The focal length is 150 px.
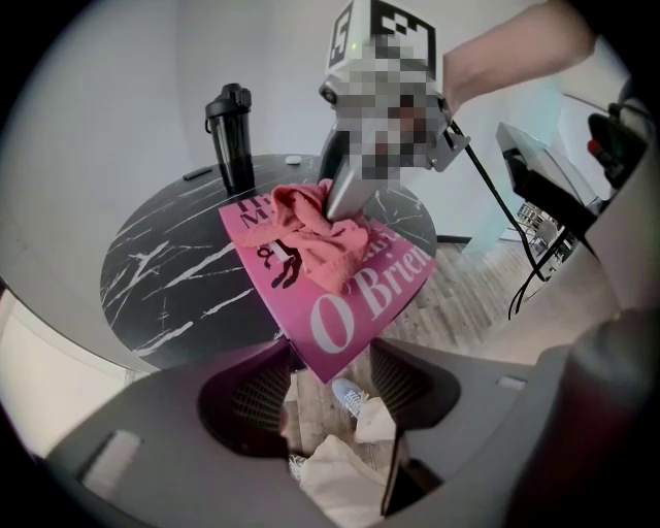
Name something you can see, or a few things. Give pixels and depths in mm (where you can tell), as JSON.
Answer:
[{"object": "cloth", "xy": [308, 238], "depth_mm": 127}, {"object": "table", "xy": [165, 277]}]

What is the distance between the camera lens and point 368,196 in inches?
4.69

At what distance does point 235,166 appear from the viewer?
264mm

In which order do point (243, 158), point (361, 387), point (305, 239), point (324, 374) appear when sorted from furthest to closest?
point (361, 387), point (243, 158), point (305, 239), point (324, 374)

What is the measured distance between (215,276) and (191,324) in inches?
2.26

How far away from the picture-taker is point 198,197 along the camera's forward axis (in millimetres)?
289

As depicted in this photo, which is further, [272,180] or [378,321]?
[272,180]

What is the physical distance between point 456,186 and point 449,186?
0.282ft

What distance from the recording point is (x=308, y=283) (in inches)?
4.85

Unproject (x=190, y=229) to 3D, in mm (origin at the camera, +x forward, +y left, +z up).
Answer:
(205, 232, 57)

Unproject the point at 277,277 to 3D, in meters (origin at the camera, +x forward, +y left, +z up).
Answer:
(0.124, 0.042, -0.012)

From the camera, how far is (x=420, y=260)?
15.0cm

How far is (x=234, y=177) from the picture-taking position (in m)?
0.279

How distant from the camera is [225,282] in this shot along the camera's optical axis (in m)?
0.149

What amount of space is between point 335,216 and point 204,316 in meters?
0.155

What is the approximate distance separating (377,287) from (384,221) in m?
0.173

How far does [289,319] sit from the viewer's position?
102 mm

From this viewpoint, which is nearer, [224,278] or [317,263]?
[317,263]
